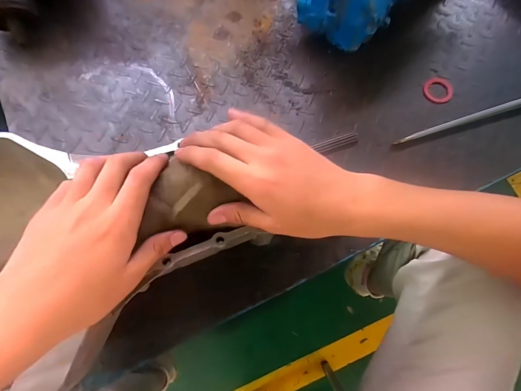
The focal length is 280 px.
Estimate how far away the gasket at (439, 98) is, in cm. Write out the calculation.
Opposite edges: (422, 90), (453, 90)
Actual size ≈ 5.0 cm
Size in the image = 453 − 422 = 31 px
Depth = focal length × actual size ÷ size in the image = 280 × 5.0 ÷ 31 = 45.2 cm
